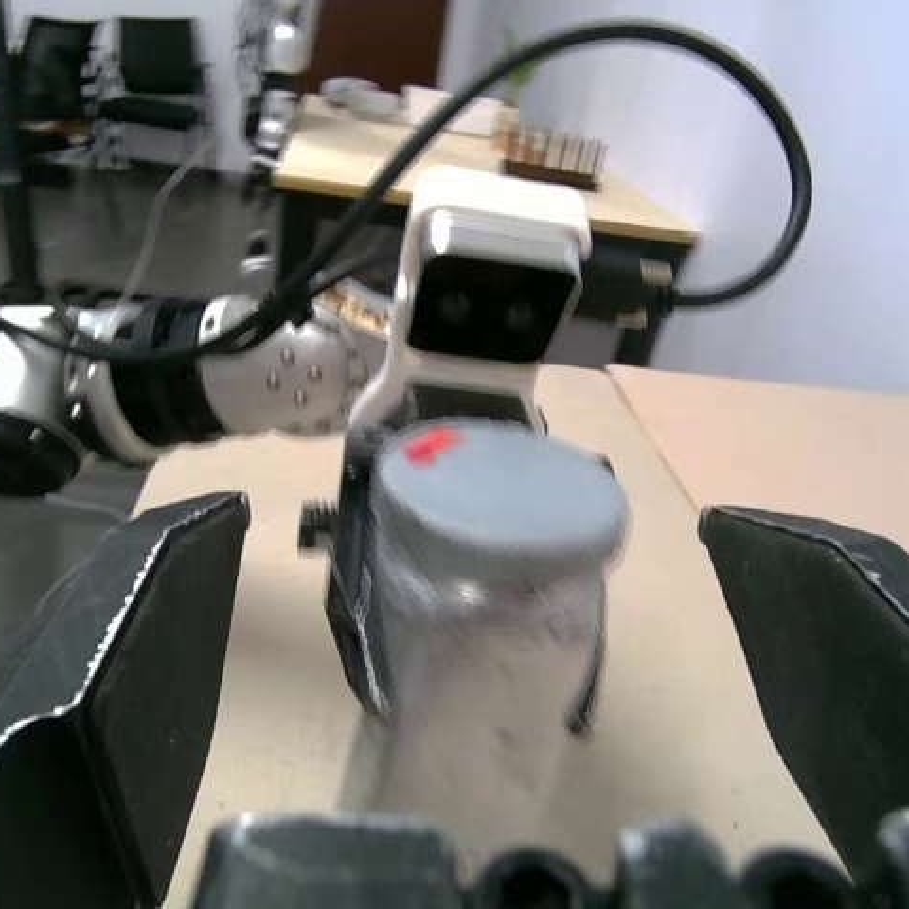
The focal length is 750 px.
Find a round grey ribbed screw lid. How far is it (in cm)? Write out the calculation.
Location: (485, 500)
Edges: (373, 480), (627, 523)
Size in the image = √((627 − 373)² + (523 − 480)²) = 258 px
Physical size ≈ 4.6 cm
Distance from the camera = focal length × physical size / size in the image = 750 × 4.6 / 258 = 13.4 cm
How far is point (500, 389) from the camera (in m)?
0.206
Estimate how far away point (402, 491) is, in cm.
13.3
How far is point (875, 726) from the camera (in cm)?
6.9
